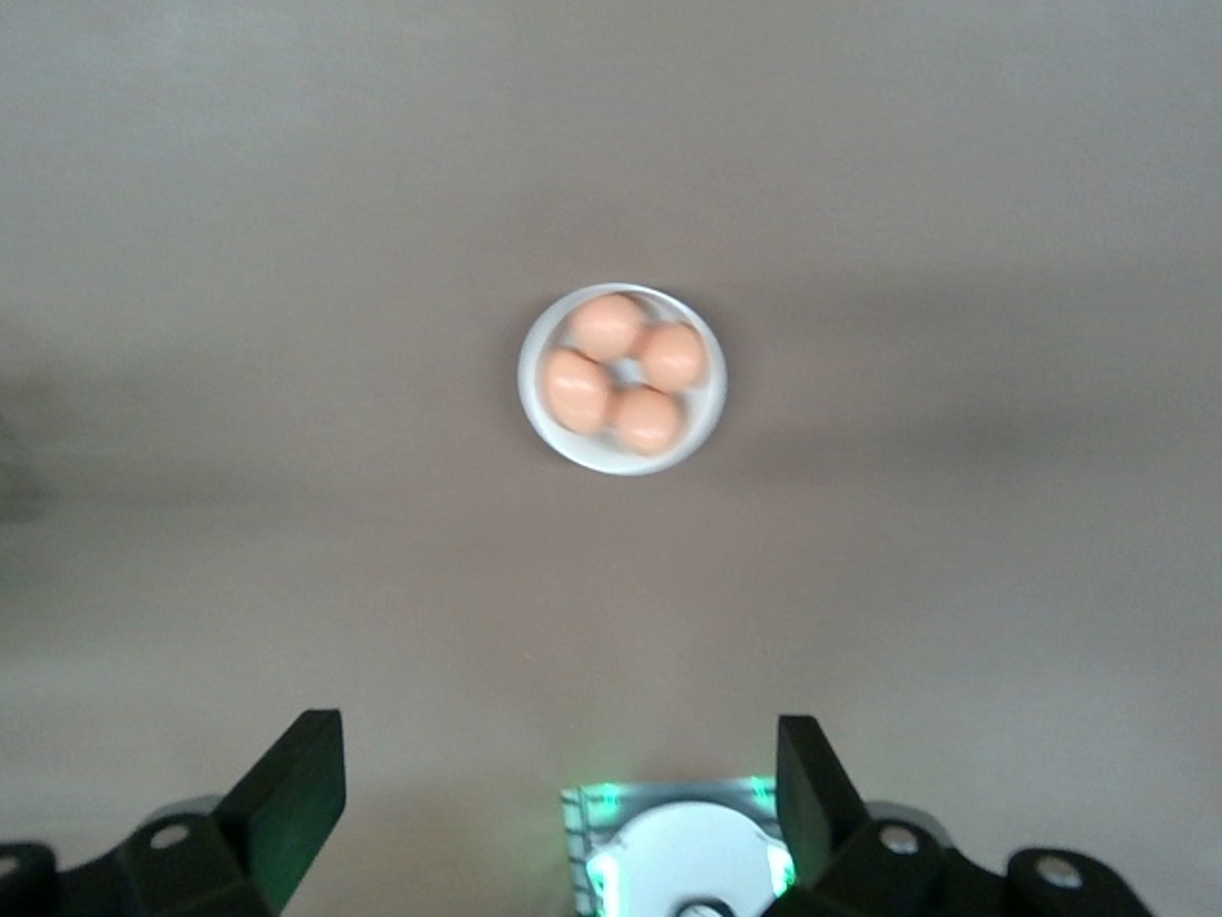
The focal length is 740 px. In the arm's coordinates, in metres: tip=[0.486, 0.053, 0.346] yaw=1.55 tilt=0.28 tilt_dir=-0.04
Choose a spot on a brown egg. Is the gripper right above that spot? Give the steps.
Brown egg: pixel (575, 381)
Going straight down, the gripper lands at: (593, 361)
Offset right in the image: about -0.012 m
Offset up in the image: about -0.011 m
Image right, in the arm's axes = (cos(yaw), sin(yaw)) = (cos(1.55), sin(1.55)) = (0.021, 1.000)
Image up, in the arm's axes = (-sin(yaw), cos(yaw)) = (-1.000, 0.021)
Move = offset right * image right + offset up * image up = -0.012 * (0.021, 1.000) + (-0.011) * (-1.000, 0.021) = (0.011, -0.012) m
New position = tip + move = (0.486, 0.053) + (0.011, -0.012) = (0.497, 0.041) m
Distance to move = sqrt(0.011^2 + (-0.012)^2) = 0.016 m
Lined up (within 0.02 m)? 0.016 < 0.02, so yes
